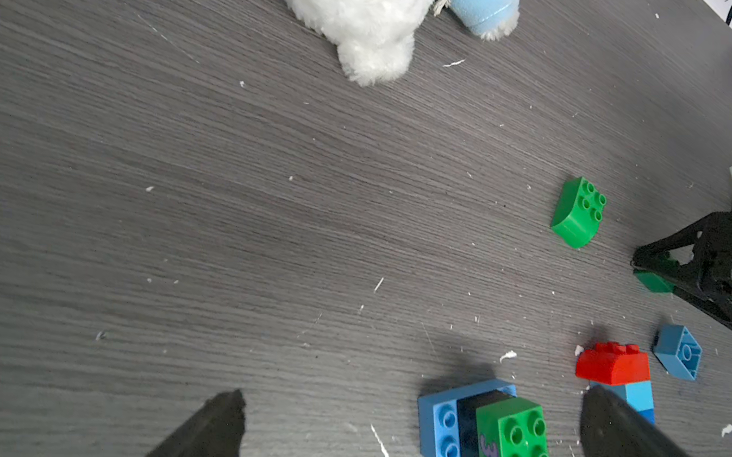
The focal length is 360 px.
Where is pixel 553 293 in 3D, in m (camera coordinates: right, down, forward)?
(0.153, 0.049, 0.283)

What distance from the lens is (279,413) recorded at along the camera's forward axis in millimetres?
202

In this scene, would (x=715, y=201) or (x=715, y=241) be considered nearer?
(x=715, y=241)

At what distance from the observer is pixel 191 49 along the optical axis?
0.21 meters

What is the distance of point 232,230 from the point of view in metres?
0.20

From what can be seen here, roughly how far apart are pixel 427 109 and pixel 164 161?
0.17m

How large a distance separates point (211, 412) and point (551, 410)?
0.26m

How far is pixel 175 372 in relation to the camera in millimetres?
189

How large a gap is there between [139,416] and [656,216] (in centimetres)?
45.0

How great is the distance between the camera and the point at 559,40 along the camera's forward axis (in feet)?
1.09

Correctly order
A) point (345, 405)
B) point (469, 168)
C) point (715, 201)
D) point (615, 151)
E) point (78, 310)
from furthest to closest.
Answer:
point (715, 201)
point (615, 151)
point (469, 168)
point (345, 405)
point (78, 310)

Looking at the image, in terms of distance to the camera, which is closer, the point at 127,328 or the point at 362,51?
the point at 127,328

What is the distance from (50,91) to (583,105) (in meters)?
0.39

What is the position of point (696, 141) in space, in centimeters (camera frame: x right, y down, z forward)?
(41.7, -10.3, 40.9)

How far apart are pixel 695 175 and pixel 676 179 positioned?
0.159 feet

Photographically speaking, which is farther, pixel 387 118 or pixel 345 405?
pixel 387 118

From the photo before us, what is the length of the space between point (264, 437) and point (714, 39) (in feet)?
2.41

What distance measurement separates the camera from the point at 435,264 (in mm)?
247

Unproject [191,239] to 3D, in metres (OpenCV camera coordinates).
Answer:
(-0.087, 0.004, 0.198)

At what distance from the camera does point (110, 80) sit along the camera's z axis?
19.5 centimetres

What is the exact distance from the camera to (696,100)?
0.42 meters

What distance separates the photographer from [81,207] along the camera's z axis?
0.18 meters

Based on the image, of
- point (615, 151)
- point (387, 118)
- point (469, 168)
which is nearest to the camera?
point (387, 118)
